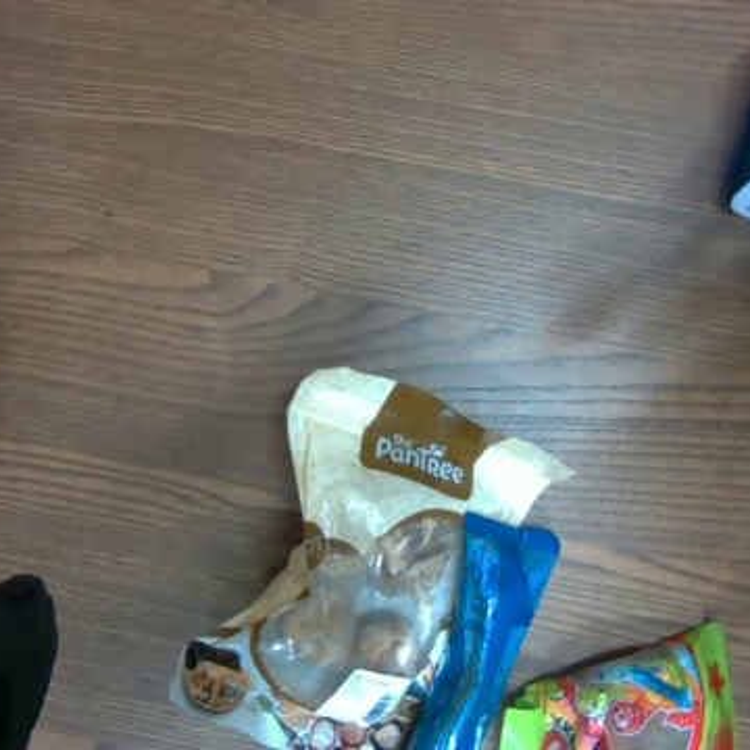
Prompt: The colourful green candy bag located at [646, 701]: lateral and vertical shift needed to align the TCP? Round it.
Response: Aiming the tool tip at the colourful green candy bag located at [646, 701] without moving forward requires 5 inches to the right and 10 inches down.

Prompt: Say whether the arm needs to shift left or right to align with the blue packet located at [509, 553].
Response: The lateral correction needed for the blue packet located at [509, 553] is to the right.

